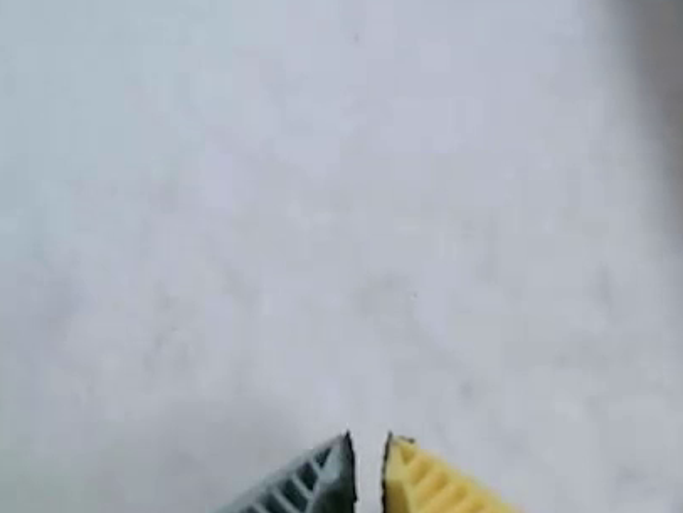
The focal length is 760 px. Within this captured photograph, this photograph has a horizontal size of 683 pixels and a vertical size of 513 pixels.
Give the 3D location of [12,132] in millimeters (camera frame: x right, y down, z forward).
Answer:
(-84, -31, 205)

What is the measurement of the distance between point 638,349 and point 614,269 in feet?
0.07

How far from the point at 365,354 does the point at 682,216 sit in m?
0.09

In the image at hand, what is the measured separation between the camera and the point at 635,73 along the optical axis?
20.6 centimetres

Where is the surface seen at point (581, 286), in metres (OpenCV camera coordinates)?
(0.057, 0.007, 0.177)

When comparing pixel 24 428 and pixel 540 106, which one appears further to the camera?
pixel 540 106

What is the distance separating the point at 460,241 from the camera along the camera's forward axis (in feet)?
0.61

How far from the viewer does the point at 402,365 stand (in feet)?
0.56

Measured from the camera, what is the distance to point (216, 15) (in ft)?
0.73

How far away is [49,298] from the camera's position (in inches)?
7.19

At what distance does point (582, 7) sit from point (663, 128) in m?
0.04

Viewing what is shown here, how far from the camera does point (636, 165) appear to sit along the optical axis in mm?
192

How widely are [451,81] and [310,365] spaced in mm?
88

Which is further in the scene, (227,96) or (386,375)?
(227,96)

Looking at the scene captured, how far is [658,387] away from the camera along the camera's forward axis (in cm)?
16.5

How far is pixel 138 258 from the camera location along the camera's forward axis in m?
0.19

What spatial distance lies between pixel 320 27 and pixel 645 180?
0.320 feet

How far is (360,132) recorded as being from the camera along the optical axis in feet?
0.66

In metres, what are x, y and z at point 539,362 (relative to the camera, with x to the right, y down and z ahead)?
(0.045, 0.024, 0.169)

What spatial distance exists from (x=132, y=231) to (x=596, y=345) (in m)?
0.11
